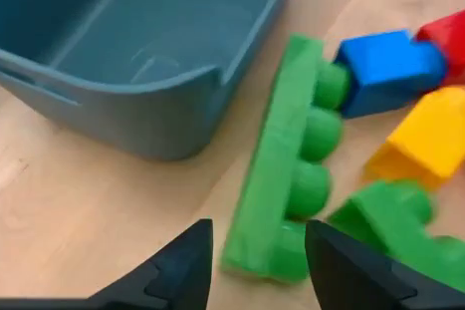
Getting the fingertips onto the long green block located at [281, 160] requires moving 1 centimetre to the right, 2 centimetres up and 4 centimetres forward.
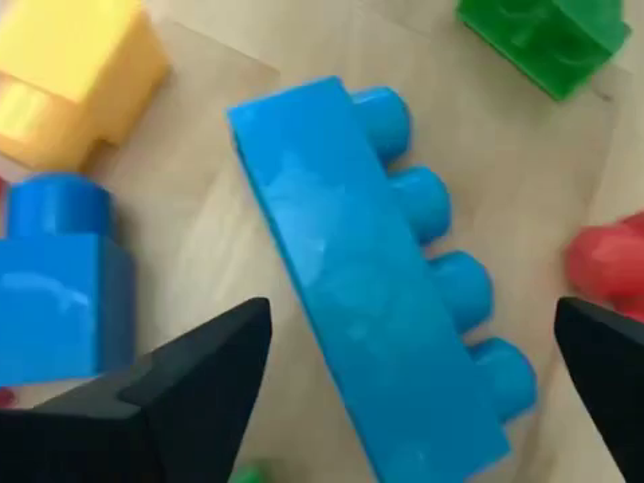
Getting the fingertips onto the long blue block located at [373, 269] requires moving 1 centimetre to the left, 1 centimetre up and 2 centimetres forward.
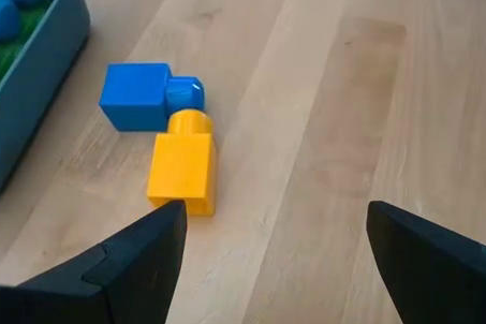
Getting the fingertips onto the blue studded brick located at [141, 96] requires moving 7 centimetres to the left, 2 centimetres up and 11 centimetres forward.
